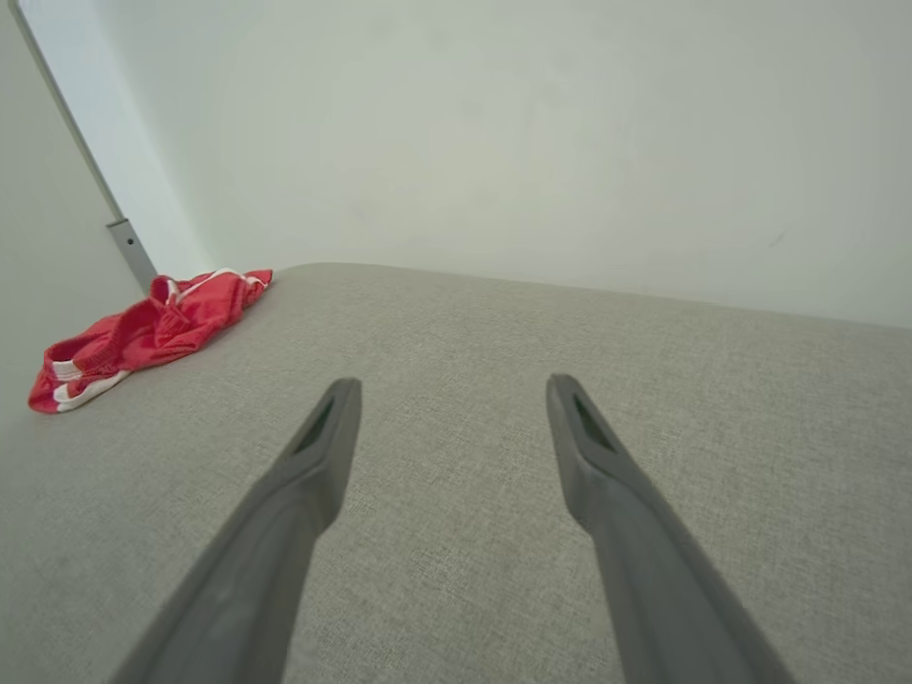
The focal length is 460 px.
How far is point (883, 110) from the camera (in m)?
0.362
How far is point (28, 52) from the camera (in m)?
0.792
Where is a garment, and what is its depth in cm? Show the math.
Position in the image: (147, 333)
Endpoints: (129, 306), (167, 364)
Size in the image = sqrt((167 - 129)^2 + (364 - 306)^2) = 69 px
True size ≈ 6.5 cm
Depth = focal length * true size / size in the image = 460 * 6.5 / 69 = 43.3 cm
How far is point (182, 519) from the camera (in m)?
0.259
